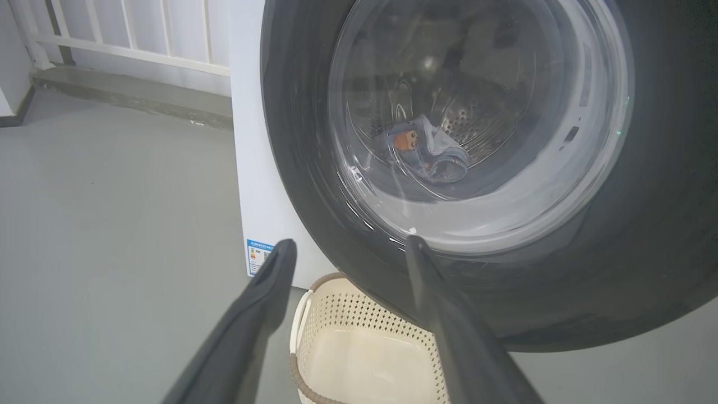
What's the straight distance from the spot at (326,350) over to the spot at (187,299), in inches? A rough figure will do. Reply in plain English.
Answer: Straight-line distance, the spot at (326,350) to the spot at (187,299): 11 in.
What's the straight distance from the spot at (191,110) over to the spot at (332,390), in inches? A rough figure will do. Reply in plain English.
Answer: Straight-line distance, the spot at (191,110) to the spot at (332,390): 44 in.
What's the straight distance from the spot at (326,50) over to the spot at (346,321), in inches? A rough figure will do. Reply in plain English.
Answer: Straight-line distance, the spot at (326,50) to the spot at (346,321): 19 in.
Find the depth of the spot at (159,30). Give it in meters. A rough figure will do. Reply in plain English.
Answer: From the lens, the spot at (159,30) is about 1.05 m away.
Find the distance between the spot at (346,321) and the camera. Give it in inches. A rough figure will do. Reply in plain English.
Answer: Relative to the camera, the spot at (346,321) sits at a depth of 22 in.
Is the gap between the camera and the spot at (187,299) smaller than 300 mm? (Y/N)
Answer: N
